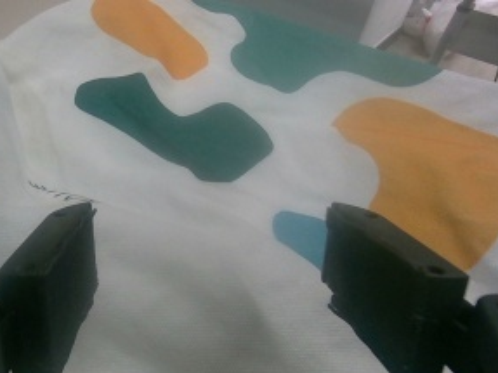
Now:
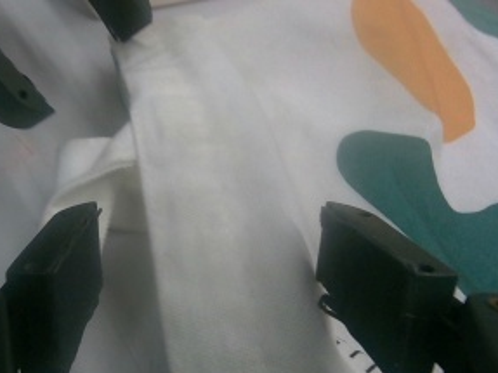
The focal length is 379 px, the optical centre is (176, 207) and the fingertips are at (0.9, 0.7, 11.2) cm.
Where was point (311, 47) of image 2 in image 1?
[67, 39]
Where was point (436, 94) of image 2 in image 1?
[168, 51]
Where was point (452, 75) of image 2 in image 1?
[185, 39]
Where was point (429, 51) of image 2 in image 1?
[162, 26]
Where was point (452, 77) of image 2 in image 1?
[185, 40]
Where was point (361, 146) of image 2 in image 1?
[94, 87]
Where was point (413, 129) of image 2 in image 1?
[135, 69]
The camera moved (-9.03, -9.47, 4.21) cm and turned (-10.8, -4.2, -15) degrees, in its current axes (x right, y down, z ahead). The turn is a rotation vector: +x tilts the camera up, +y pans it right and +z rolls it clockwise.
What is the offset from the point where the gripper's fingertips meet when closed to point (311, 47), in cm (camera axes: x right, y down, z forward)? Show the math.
Same point in image 1: (67, 39)
Lens distortion: small
Corrected for the turn = (67, 39) rotated by (10.8, 4.2, 15) degrees = (147, -74)
Parallax in x = 147 - 311 = -164 px
Pixels from centre = 147 - 176 = -29 px
Depth = (focal length * move right - pixels from centre * move ahead) / parallax = (379 * (-9.03) - (-29) * 4.21) / (-164) = (-3422.37 - (-122.09)) / (-164) = -3300.28 / (-164) = 20.1 cm
Right of the camera = (x - centre x) * depth / focal length = (311 - 176) * 20.1 / 379 = 7.2 cm
Down from the camera = (y - centre y) * depth / focal length = (47 - 207) * 20.1 / 379 = -8.5 cm
Offset = (right, down, depth) - fingertips = (7.2, -8.5, 20.1) - (0.9, 0.7, 11.2) = (6.3, -9.2, 8.9) cm
Would closing now pinch that exact spot? no
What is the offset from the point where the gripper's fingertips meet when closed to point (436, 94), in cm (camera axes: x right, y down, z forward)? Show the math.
Same point in image 1: (168, 51)
Lens distortion: small
Corrected for the turn = (168, 51) rotated by (10.8, 4.2, 15) degrees = (251, -34)
Parallax in x = 251 - 436 = -185 px
Pixels from centre = 251 - 176 = 75 px
Depth = (focal length * move right - pixels from centre * move ahead) / parallax = (379 * (-9.03) - 75 * 4.21) / (-185) = (-3422.37 - 315.75) / (-185) = -3738.12 / (-185) = 20.2 cm
Right of the camera: about 14.0 cm
Down from the camera: about -6.1 cm
Offset = (right, down, depth) - fingertips = (14.0, -6.1, 20.2) - (0.9, 0.7, 11.2) = (13.1, -6.8, 9.0) cm
Would closing now pinch that exact spot? no
